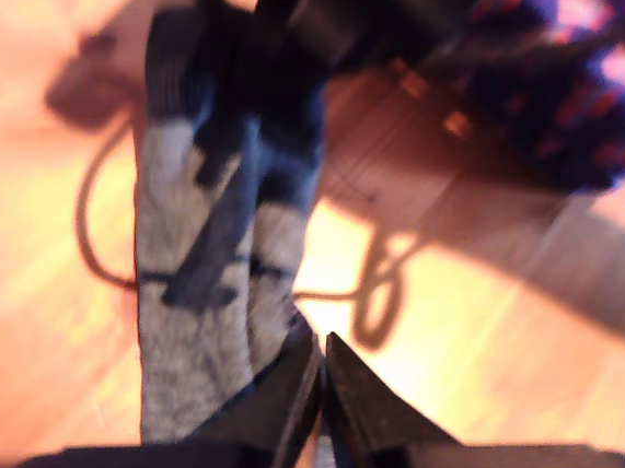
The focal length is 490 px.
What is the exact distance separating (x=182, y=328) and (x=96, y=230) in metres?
0.05

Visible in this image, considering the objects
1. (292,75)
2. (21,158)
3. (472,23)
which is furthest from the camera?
(472,23)

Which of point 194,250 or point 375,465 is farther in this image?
point 194,250

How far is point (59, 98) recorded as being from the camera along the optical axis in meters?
0.20

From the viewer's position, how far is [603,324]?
8.41 inches

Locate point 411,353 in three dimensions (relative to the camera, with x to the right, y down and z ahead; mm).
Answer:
(38, 46, 190)

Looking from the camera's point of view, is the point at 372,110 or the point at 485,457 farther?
the point at 372,110

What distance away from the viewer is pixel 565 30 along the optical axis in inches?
7.53

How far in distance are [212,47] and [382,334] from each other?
119 mm

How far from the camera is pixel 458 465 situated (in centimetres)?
5.4

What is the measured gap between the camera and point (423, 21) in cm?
11.4

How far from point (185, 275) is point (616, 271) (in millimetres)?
190

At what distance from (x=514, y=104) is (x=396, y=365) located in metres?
0.12

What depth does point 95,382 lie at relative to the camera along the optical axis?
162 millimetres

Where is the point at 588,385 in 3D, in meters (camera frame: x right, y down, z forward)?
(0.112, 0.062, 0.201)

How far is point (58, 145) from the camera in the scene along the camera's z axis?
0.623 ft

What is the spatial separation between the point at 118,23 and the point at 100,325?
13.2cm

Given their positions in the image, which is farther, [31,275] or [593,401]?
[593,401]

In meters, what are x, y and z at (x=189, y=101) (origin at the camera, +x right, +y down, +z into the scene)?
(-0.040, -0.044, 0.163)

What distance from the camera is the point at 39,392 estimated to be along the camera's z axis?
15.8cm

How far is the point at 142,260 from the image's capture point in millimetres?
172

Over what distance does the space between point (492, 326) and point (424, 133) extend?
92 mm

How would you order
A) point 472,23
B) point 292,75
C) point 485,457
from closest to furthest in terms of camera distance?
point 485,457 < point 292,75 < point 472,23
